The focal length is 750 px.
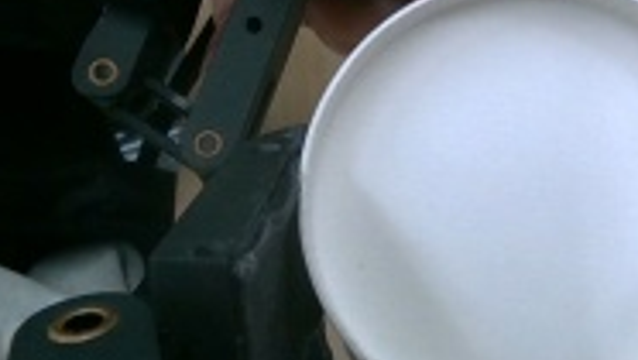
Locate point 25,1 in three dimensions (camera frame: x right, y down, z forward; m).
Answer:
(-0.104, -0.065, 0.291)

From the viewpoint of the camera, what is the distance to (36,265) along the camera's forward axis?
382 mm

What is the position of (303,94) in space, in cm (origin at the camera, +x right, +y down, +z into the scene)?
(-0.6, -4.3, 37.6)

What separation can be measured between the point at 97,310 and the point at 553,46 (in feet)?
0.175

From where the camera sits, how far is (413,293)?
83 millimetres

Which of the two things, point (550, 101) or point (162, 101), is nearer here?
point (550, 101)

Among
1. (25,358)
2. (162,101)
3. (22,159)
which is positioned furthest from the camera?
(22,159)

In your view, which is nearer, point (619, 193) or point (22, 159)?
point (619, 193)

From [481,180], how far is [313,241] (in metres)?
0.020

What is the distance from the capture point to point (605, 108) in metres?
0.079

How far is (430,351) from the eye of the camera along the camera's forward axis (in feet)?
0.267

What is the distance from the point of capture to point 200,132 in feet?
0.464

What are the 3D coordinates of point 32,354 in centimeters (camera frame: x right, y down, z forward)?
(-2.4, 1.5, 7.0)

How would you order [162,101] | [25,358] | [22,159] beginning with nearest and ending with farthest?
[25,358], [162,101], [22,159]

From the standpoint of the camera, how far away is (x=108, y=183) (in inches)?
14.85

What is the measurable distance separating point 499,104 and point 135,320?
4.3 cm

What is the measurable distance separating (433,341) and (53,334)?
37 mm

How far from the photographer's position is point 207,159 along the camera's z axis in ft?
0.466

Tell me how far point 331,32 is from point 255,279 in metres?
0.122

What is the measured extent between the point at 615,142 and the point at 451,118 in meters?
0.019

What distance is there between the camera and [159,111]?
15.3cm

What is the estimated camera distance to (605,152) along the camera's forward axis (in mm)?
80
